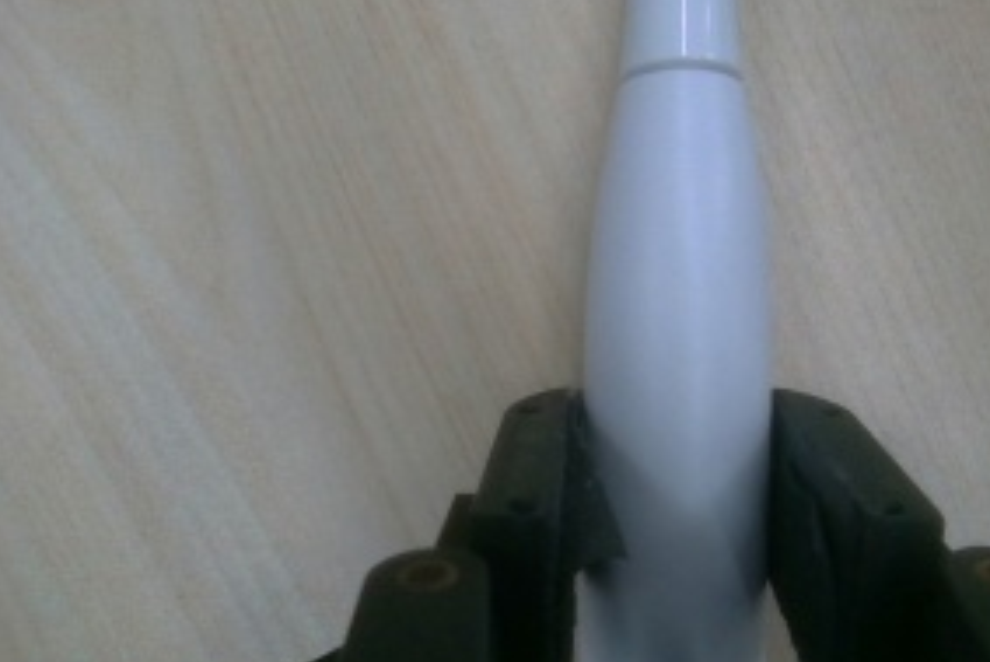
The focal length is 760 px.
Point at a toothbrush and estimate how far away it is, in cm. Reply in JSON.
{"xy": [676, 383], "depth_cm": 8.5}
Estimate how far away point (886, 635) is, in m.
0.072
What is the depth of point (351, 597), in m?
0.122
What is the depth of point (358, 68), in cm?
11.3
